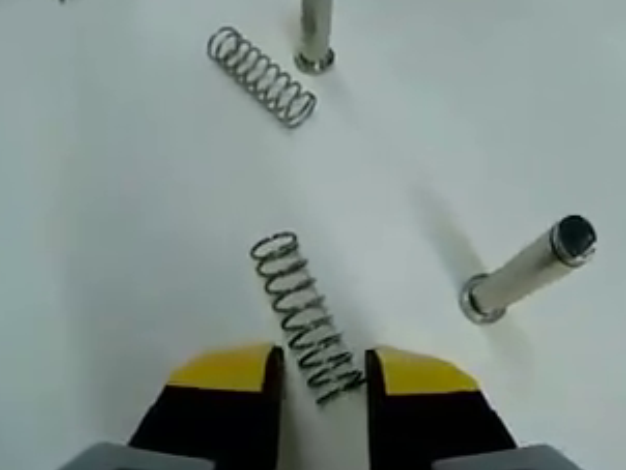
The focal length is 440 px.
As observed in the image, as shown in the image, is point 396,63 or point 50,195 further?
point 396,63

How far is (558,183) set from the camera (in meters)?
0.158

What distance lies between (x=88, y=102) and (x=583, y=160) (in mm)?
216

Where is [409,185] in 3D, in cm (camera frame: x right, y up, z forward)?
(3.5, 1.8, 15.6)

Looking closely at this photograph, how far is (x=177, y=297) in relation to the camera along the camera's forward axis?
138 millimetres

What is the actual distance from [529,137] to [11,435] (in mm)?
231

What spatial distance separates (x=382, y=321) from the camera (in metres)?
0.138

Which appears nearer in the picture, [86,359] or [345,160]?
[86,359]

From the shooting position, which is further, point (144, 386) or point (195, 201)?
point (195, 201)

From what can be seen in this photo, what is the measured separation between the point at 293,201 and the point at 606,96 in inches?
6.52

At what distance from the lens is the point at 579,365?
131 mm

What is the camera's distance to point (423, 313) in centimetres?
13.9

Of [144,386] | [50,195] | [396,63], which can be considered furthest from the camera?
[396,63]

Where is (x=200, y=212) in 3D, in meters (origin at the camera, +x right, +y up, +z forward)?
(-0.039, 0.007, 0.149)

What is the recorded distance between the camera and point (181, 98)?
0.547 ft

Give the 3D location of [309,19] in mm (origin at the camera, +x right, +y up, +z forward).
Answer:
(-1, 80, 149)

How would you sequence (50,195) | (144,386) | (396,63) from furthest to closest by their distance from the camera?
(396,63) > (50,195) > (144,386)

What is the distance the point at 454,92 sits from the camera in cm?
17.3

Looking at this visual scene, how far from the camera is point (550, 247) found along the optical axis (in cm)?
8.9

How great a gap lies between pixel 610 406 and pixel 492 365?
5.4 cm

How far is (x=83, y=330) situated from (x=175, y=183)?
62mm

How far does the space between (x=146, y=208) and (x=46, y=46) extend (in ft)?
0.381

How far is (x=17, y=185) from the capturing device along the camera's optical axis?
0.150 meters
